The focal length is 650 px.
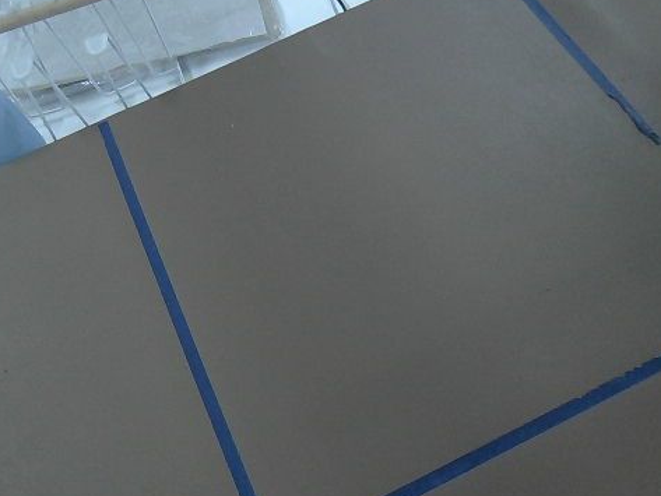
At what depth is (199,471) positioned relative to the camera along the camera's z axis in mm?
453

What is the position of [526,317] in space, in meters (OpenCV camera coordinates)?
(0.142, 0.051, 0.481)

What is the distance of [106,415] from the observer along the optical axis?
18.67 inches

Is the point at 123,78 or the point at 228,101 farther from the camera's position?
the point at 123,78

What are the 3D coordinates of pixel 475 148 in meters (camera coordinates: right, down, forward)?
(0.120, -0.082, 0.545)

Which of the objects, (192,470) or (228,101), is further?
(228,101)

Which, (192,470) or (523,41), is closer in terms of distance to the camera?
(192,470)

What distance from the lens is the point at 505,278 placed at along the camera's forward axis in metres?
0.494

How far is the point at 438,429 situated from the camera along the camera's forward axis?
452 mm

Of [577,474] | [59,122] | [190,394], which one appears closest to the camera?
[577,474]

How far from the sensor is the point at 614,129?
0.541m

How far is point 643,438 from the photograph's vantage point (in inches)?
17.32

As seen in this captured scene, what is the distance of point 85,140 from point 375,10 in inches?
11.61

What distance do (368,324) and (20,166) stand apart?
0.345m

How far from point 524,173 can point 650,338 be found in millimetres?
155

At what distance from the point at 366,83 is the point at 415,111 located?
0.053 m

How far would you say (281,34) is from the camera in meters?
0.736

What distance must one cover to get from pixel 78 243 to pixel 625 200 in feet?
1.444

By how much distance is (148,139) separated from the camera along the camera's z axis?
577mm

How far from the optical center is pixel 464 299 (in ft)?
1.608

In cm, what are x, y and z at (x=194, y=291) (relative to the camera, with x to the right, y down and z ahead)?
(-10.7, 3.4, 51.1)

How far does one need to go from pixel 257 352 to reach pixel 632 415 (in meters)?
0.263

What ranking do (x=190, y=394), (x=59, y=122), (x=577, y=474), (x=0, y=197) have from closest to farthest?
1. (x=577, y=474)
2. (x=190, y=394)
3. (x=0, y=197)
4. (x=59, y=122)
